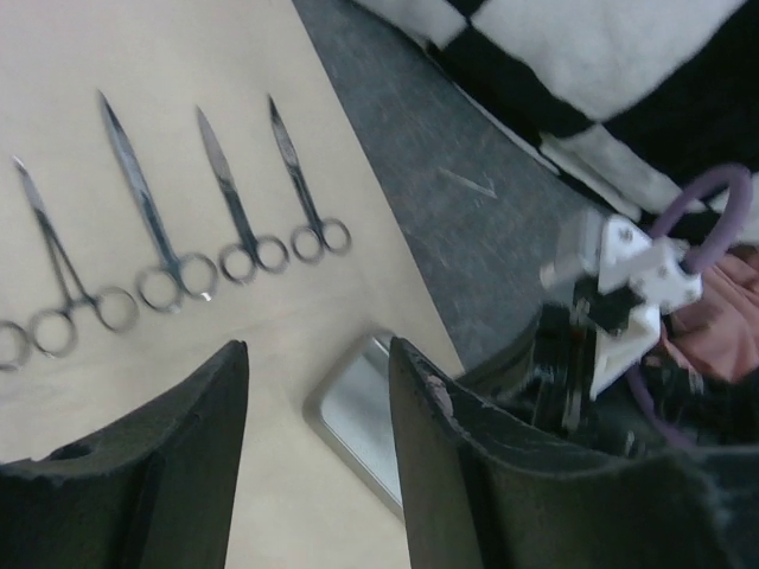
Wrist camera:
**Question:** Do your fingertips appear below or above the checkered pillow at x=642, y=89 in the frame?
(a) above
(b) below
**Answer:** b

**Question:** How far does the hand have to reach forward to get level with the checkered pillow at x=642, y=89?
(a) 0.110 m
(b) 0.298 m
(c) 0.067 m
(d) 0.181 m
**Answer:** b

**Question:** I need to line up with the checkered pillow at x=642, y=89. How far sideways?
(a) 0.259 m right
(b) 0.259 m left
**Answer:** a

